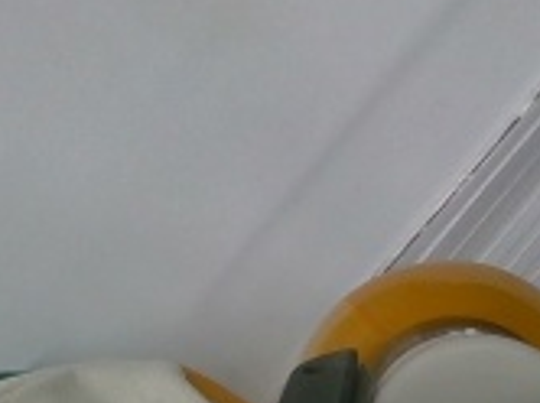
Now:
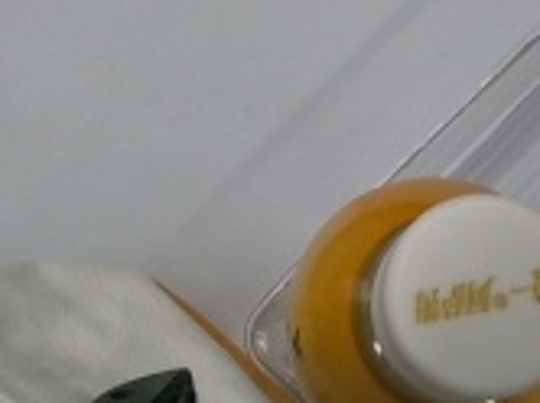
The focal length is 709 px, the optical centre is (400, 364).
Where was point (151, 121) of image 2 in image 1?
[170, 197]
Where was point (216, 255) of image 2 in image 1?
[240, 318]
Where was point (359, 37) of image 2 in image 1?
[360, 95]
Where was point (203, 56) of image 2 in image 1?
[213, 130]
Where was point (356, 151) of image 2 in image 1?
[364, 207]
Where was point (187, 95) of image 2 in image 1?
[201, 169]
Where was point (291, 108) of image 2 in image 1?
[300, 172]
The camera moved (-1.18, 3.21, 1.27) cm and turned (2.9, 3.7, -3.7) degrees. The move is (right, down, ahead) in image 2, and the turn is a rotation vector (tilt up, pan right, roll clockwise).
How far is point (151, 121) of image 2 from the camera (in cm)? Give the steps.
Match in image 1: (170, 197)
Lens distortion: small
Corrected for the turn = (170, 197) rotated by (-2.9, -3.7, 3.7) degrees = (132, 215)
Disparity in y = 215 − 121 = 94 px
Pixels from centre = 215 − 364 = -149 px
Depth = (focal length × move down − pixels from centre × move ahead) / disparity = (709 × 3.21 − (-149) × 1.27) / 94 = (2275.89 − (-189.23)) / 94 = 2465.12 / 94 = 26.2 cm
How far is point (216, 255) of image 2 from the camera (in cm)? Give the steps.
Match in image 1: (240, 318)
Lens distortion: small
Corrected for the turn = (240, 318) rotated by (-2.9, -3.7, 3.7) degrees = (194, 342)
Disparity in y = 342 − 255 = 87 px
Pixels from centre = 342 − 364 = -22 px
Depth = (focal length × move down − pixels from centre × move ahead) / disparity = (709 × 3.21 − (-22) × 1.27) / 87 = (2275.89 − (-27.94)) / 87 = 2303.83 / 87 = 26.5 cm
